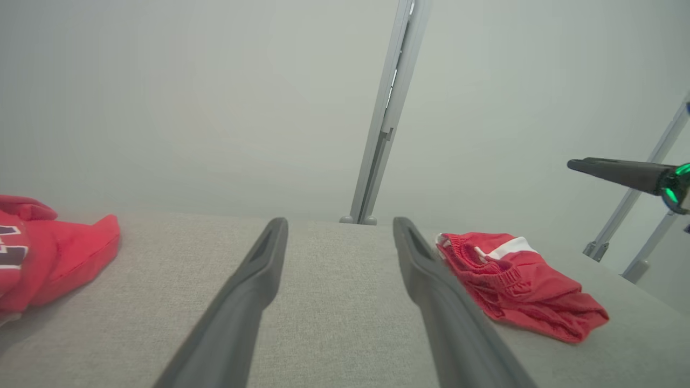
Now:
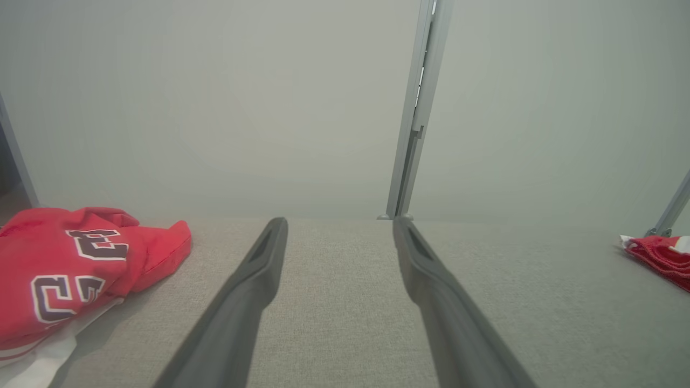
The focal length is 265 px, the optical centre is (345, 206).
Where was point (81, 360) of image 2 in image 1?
out of view
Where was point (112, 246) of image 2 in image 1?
[4, 249]
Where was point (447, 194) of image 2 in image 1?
[411, 198]
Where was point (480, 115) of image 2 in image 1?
[448, 122]
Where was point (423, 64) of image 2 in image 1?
[397, 66]
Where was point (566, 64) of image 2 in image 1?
[531, 81]
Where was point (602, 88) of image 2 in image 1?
[561, 107]
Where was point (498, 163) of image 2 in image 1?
[461, 171]
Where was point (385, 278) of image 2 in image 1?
[345, 292]
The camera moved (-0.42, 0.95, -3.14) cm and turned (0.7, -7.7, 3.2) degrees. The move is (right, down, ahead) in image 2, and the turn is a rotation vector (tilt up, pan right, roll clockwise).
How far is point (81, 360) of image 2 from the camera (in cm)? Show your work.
In image 1: out of view, so can't triangulate
Estimated depth ≈ 19.5 cm
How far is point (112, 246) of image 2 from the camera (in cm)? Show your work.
In image 1: (4, 249)
Lens distortion: too large to triangulate
Estimated depth ≈ 22.6 cm
